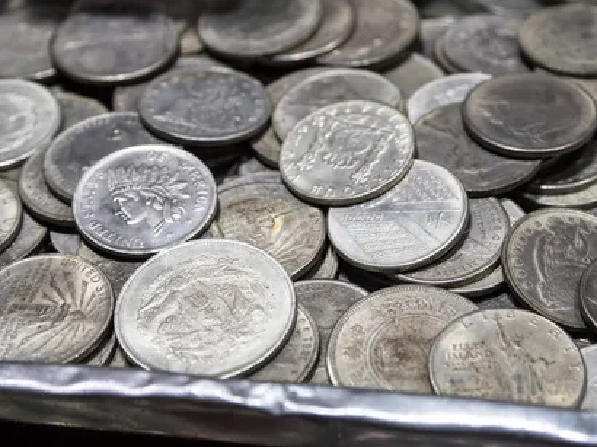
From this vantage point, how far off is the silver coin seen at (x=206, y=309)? 30.2 centimetres
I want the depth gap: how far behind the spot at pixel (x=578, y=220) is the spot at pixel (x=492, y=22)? 5.0 centimetres
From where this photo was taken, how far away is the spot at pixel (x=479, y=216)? 32.3 centimetres
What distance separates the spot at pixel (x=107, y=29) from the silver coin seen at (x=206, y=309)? 10.1 centimetres
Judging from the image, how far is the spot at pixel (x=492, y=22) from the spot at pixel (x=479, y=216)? 7.1 centimetres
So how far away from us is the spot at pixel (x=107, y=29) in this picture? 36.7 centimetres
